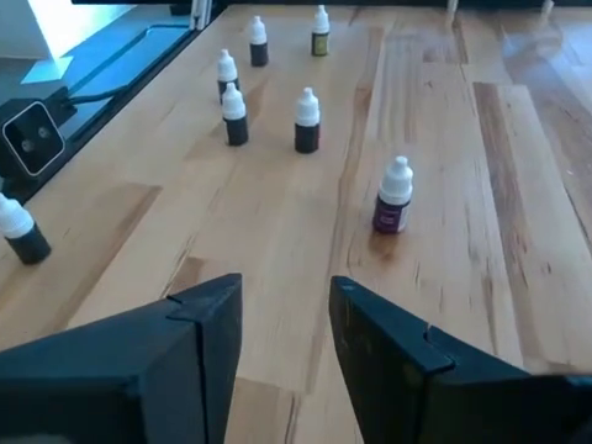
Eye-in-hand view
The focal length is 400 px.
If the white cap at (14, 220) were pushed directly away from the centre of the photo, which way would it move in the image, left or right?
(A) right (B) left
B
For someone standing across from the camera and looking straight back at it, is the white cap at (14, 220) to the right or left of the white-capped bottle at (227, 68)?
(A) right (B) left
A
For the white-capped bottle at (227, 68) and the white cap at (14, 220) to be equally far from the camera by moving only the white cap at (14, 220), should the white cap at (14, 220) go away from the camera or toward the camera?
(A) away from the camera (B) toward the camera
A
